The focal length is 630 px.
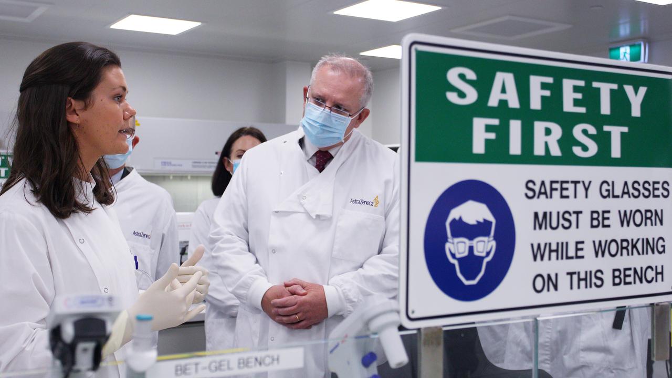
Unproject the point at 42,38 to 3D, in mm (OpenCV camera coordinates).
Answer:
(-2528, -1297, 5438)

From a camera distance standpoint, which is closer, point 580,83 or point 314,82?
point 580,83

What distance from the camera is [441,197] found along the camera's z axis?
79 centimetres

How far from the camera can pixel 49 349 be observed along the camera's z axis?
651 millimetres

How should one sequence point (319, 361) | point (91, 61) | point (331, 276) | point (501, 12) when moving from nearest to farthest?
point (319, 361) → point (91, 61) → point (331, 276) → point (501, 12)

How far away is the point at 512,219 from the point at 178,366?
46 cm

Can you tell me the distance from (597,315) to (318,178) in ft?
3.33

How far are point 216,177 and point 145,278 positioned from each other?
834 millimetres

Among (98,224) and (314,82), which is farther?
(314,82)

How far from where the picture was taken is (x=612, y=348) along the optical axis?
103 centimetres

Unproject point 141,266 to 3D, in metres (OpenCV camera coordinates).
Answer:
(-0.75, 0.30, 2.42)

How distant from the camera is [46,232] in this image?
1188mm

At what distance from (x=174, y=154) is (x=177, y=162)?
0.07 meters

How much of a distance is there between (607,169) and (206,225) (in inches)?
84.2

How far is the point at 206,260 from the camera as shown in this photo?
8.63 ft

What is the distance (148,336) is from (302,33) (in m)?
4.73

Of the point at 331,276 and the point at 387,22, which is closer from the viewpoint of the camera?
the point at 331,276

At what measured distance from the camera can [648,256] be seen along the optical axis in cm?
94

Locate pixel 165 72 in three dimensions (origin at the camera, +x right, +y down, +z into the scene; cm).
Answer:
(-165, -113, 609)

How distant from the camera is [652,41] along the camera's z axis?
17.6 ft

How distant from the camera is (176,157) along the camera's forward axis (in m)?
5.45

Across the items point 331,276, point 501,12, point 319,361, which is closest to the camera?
point 319,361

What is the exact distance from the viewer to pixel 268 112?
666 cm
